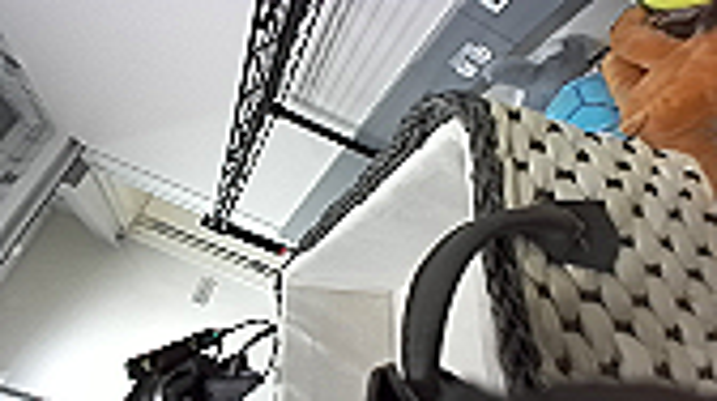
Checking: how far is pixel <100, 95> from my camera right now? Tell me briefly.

Somewhere near 114.3 centimetres.

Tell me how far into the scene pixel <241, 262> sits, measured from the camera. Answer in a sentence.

The depth is 268.2 centimetres.

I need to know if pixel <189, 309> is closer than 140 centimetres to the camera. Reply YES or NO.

NO

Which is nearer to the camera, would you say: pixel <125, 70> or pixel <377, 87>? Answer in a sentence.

It looks like pixel <377, 87> is nearer.

